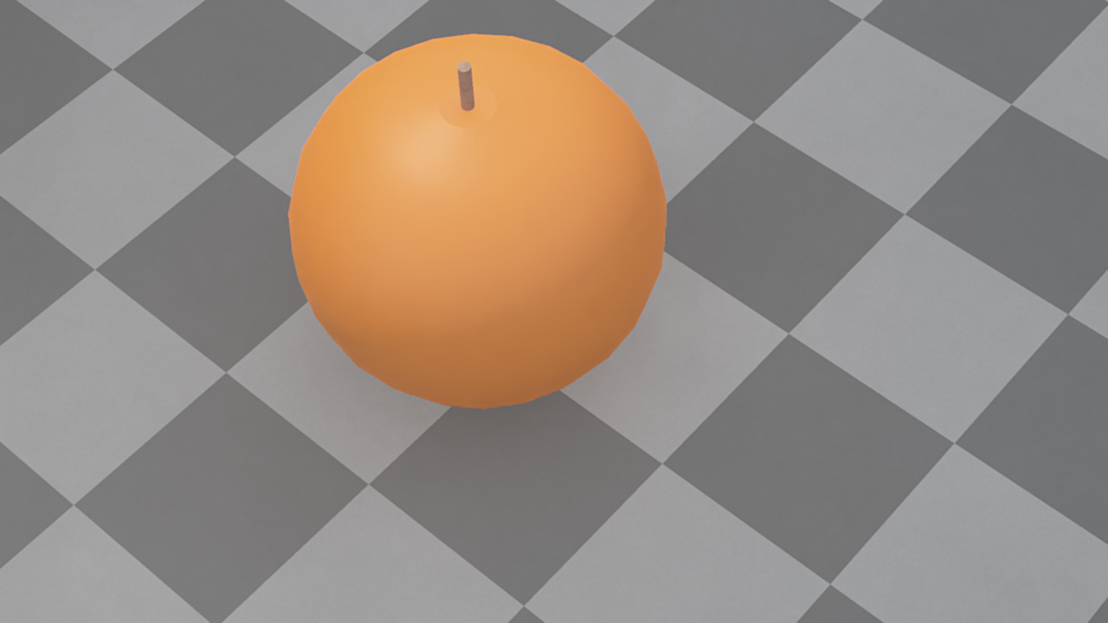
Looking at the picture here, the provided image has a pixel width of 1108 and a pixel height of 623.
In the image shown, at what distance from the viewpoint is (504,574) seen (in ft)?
1.198

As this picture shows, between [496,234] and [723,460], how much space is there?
0.237 feet

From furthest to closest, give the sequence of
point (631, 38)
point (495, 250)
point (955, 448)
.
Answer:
point (631, 38), point (955, 448), point (495, 250)

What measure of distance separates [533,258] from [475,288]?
1.1cm

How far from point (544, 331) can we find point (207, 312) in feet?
0.293

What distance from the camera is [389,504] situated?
1.229ft

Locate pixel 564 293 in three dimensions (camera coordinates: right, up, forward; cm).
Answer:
(0.2, 0.3, 34.4)

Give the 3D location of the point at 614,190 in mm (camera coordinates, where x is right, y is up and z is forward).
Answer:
(11, 21, 348)

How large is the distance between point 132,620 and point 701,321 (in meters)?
0.127

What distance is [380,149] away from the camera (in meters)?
0.344

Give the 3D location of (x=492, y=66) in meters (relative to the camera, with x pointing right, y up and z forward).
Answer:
(-0.011, 0.044, 0.353)

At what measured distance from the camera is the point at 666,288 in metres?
0.403

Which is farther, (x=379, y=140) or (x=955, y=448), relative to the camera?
(x=955, y=448)

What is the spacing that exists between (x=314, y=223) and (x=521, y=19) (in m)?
0.115

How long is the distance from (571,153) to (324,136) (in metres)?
0.047

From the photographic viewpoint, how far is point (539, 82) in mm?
351

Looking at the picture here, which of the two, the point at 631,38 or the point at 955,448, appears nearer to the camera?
the point at 955,448

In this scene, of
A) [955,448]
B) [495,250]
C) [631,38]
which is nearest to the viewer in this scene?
[495,250]

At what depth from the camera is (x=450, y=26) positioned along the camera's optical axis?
0.448 meters

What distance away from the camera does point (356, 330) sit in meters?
0.353

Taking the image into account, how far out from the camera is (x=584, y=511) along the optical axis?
1.222 ft

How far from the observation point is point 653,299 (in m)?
0.401
